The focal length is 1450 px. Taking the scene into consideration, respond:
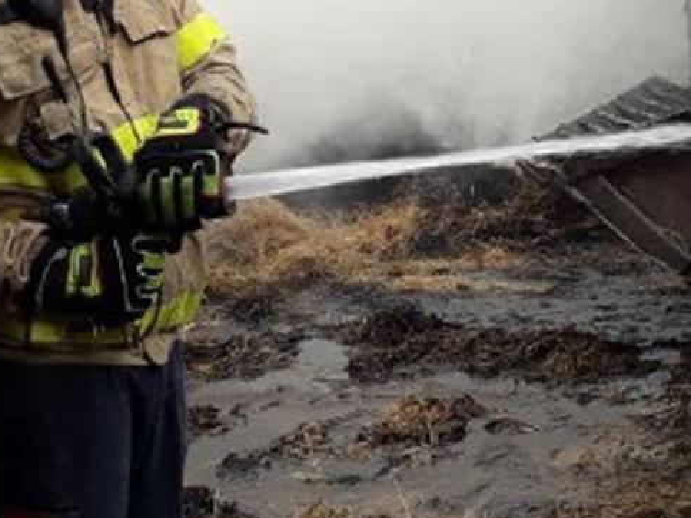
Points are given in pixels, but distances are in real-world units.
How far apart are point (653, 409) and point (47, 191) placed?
347 cm

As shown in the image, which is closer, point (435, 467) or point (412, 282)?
point (435, 467)

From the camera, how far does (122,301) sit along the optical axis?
2.69 metres

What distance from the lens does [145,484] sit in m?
3.10

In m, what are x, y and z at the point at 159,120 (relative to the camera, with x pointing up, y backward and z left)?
(0.26, -2.79, 0.35)

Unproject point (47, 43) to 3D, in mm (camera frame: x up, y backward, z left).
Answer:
(402, -2771, 550)

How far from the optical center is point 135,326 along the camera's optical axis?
2867 mm

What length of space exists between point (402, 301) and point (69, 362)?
16.9 ft

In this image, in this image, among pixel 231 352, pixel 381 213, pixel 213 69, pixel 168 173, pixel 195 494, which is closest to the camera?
pixel 168 173

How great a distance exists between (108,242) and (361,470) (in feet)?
9.52

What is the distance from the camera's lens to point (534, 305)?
25.0ft

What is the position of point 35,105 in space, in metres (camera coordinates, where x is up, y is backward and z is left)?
(0.29, -2.76, 0.57)

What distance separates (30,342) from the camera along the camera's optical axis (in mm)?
2777

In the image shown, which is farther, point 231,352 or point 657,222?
point 231,352

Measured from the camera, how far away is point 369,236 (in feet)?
30.6

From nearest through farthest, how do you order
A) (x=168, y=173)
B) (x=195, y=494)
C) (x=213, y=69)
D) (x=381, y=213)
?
(x=168, y=173)
(x=213, y=69)
(x=195, y=494)
(x=381, y=213)

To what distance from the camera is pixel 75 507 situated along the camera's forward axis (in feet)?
9.18

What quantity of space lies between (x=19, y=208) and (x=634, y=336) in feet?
14.8

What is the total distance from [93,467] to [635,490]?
2559 mm

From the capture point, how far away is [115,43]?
2.93 meters

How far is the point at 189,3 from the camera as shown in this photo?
10.7 ft

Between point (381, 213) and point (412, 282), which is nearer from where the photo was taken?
point (412, 282)

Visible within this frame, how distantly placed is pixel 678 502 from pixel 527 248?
14.0 feet
